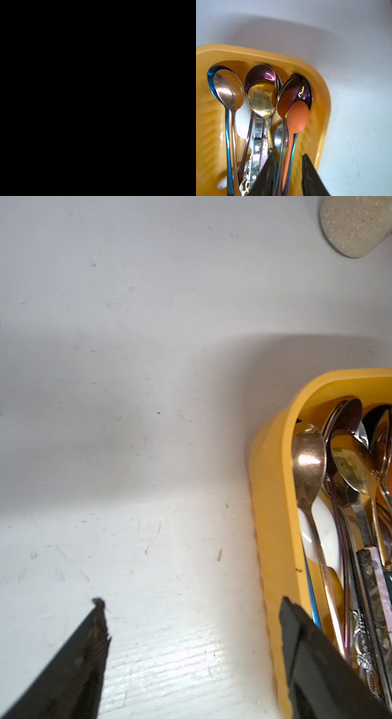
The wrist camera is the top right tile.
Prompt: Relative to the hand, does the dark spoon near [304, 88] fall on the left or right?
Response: right

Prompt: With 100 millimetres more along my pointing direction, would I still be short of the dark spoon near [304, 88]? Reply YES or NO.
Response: NO

